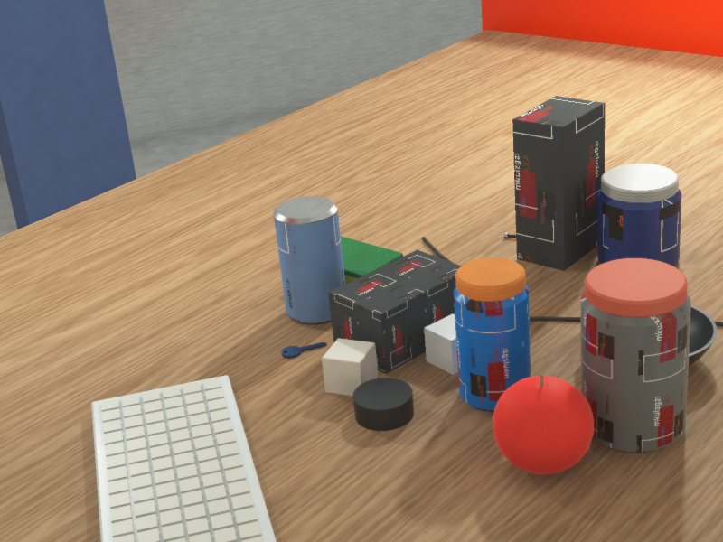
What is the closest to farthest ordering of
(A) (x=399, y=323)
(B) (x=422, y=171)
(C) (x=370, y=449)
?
(C) (x=370, y=449) < (A) (x=399, y=323) < (B) (x=422, y=171)

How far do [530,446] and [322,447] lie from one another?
0.20 metres

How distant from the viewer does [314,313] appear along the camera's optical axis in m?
1.20

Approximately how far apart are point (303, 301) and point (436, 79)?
86.4 cm

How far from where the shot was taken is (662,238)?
48.03 inches

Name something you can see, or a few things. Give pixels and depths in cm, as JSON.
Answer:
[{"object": "box", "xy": [395, 306], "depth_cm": 109.1}, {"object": "key", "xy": [297, 350], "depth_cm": 115.7}]

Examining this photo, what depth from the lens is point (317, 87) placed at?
4787mm

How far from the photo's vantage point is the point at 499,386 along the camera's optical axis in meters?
1.01

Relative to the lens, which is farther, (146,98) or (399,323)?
(146,98)

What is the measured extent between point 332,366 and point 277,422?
2.85 inches

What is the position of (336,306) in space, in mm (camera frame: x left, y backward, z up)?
(24, -1128, -35)

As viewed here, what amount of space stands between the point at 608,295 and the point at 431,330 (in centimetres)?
23.4

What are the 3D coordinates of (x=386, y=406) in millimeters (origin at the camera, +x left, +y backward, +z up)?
(-22, -1016, -119)

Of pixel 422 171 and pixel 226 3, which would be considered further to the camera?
pixel 226 3

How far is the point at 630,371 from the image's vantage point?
919mm

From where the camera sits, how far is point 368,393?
103.8 cm

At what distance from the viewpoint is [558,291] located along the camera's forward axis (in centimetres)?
123.0

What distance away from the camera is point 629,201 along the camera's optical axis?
3.960 feet
